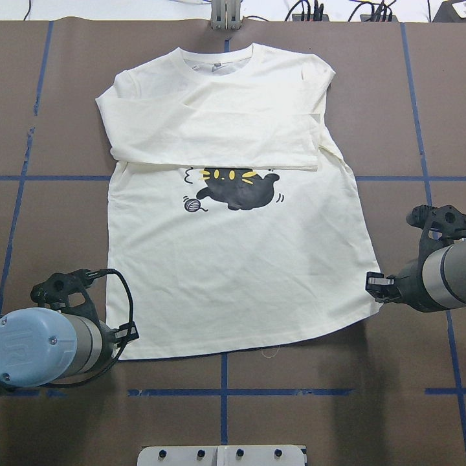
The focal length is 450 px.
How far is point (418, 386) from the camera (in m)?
0.76
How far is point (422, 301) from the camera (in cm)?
57.7
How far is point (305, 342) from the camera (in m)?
0.79
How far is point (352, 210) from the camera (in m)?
0.88
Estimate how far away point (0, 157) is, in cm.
90.4
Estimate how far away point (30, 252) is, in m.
0.84
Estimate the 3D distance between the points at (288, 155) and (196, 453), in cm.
56.7
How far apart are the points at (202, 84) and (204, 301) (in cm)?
46.6
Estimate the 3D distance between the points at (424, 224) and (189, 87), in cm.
59.1
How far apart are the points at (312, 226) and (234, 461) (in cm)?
42.5
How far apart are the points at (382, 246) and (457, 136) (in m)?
0.30
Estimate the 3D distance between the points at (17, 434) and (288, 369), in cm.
45.3
